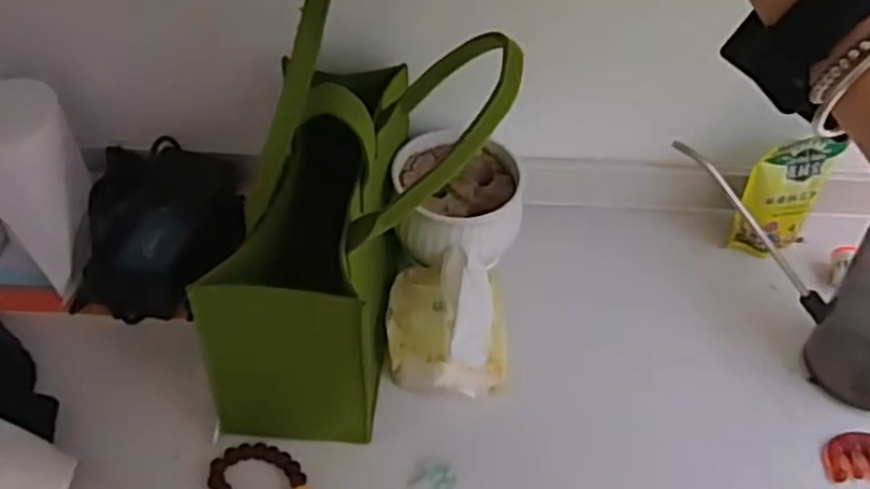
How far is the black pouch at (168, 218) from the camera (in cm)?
75.6
